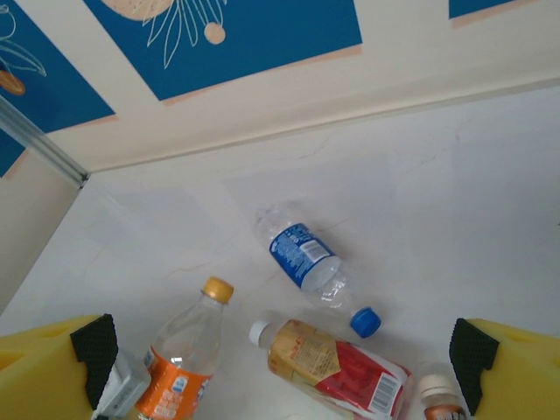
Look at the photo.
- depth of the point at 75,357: 7.8cm.
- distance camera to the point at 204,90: 66.5cm.
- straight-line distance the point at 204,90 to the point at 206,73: 3.8cm.
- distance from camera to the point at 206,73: 63.5cm.
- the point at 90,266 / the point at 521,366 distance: 74.4cm.
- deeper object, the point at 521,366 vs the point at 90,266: The point at 90,266.
